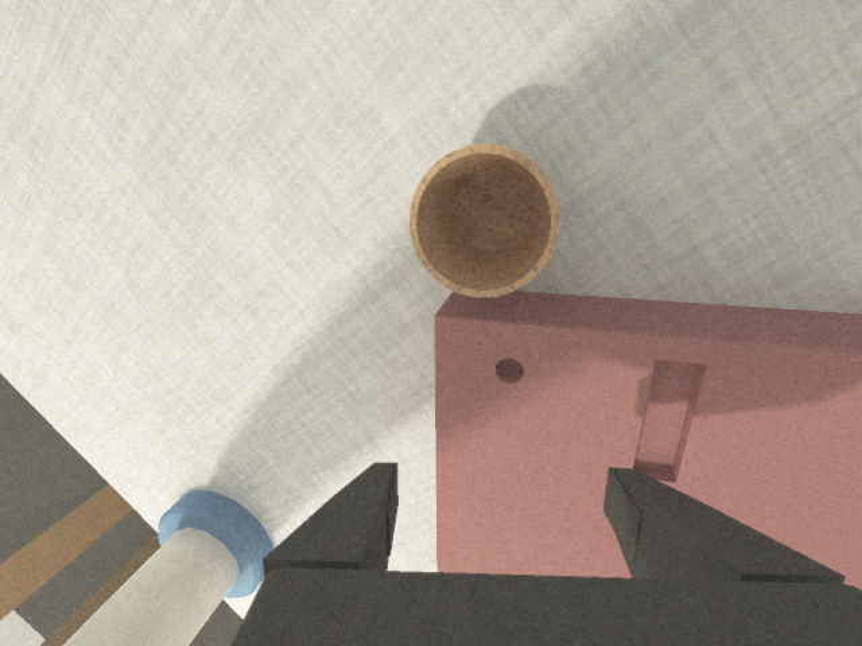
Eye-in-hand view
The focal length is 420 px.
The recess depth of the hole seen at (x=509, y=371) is 0.006 metres.
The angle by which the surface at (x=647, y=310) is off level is 90 deg.
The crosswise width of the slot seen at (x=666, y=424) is 0.016 metres.
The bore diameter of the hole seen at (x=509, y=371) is 0.011 metres.
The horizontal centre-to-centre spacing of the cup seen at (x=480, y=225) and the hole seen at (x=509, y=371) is 0.058 metres.
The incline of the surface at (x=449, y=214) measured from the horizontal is 80 deg.
